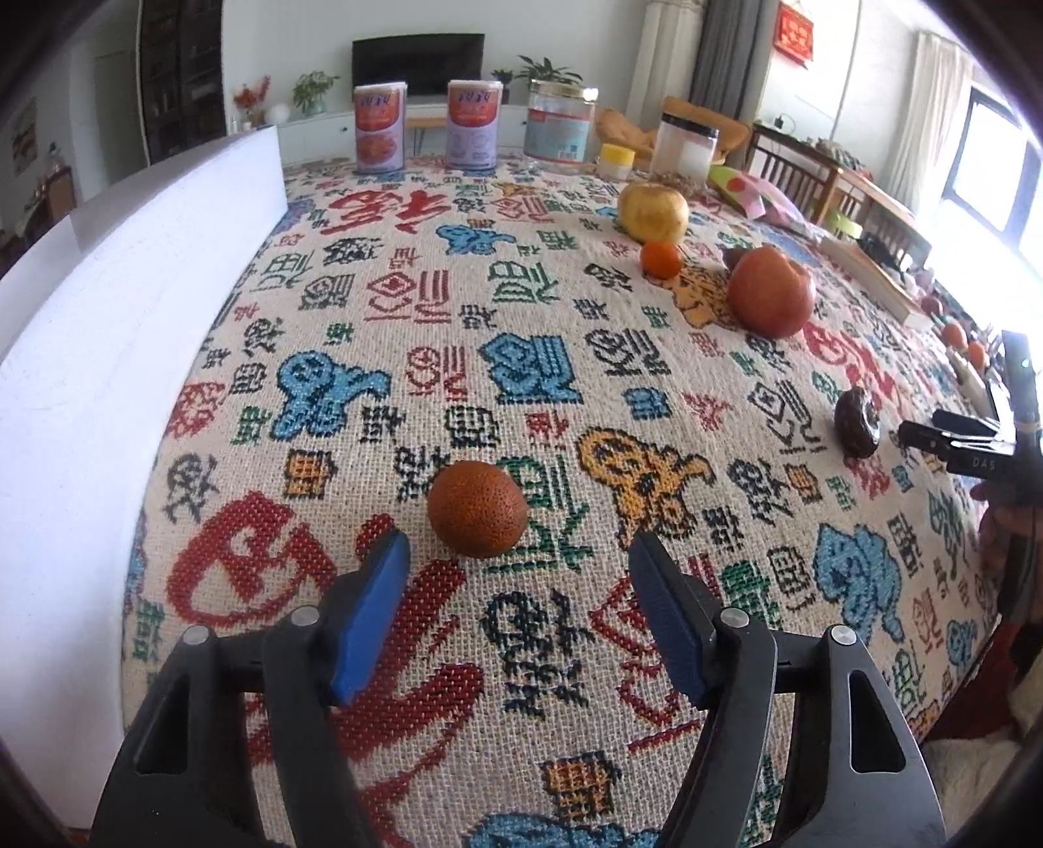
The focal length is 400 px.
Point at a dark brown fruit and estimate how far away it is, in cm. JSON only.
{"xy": [476, 507], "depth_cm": 11.3}
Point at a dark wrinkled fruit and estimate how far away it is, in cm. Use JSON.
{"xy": [856, 419], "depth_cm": 16.9}
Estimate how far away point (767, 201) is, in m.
0.429
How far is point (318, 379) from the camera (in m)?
0.177
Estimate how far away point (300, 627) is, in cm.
6.7
